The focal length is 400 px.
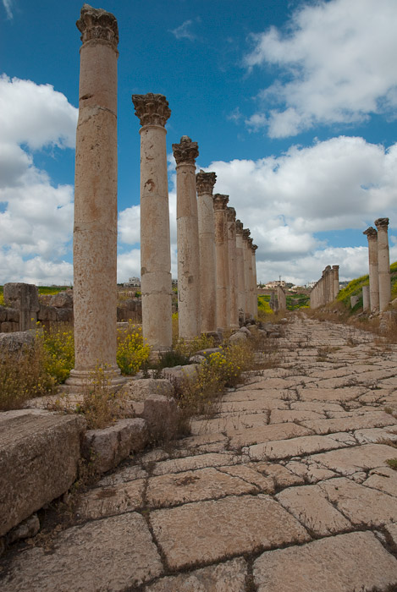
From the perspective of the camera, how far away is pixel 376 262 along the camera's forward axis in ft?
83.9

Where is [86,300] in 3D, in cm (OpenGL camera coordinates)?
(-146, -6, -520)

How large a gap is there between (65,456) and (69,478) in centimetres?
17

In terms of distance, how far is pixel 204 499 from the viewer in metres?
2.80

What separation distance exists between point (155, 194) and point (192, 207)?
231 cm

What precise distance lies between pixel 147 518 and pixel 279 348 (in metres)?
10.6

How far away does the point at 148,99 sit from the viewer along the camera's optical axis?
8312mm

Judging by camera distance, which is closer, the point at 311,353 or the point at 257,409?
the point at 257,409

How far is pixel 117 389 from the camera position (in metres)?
4.97

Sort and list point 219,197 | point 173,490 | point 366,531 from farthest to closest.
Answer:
point 219,197 > point 173,490 > point 366,531

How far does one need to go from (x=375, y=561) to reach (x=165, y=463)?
1907 mm

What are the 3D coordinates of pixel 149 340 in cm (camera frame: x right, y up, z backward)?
(-101, -91, -816)

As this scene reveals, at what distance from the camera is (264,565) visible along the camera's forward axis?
2.09 m

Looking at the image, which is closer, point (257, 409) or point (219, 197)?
point (257, 409)

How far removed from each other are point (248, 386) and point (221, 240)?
27.8ft

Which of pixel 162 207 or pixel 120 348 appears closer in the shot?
pixel 120 348

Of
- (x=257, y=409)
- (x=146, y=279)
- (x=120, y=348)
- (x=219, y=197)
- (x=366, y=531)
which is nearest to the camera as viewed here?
(x=366, y=531)

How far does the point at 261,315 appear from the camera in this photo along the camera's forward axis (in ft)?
95.5

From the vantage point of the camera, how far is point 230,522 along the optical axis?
2.49 meters

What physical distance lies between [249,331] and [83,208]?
11437 mm

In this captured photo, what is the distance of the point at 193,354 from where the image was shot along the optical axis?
29.0ft

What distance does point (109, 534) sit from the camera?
7.93 ft

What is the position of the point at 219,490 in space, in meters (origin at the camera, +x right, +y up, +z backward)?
(0.16, -1.44, -2.94)
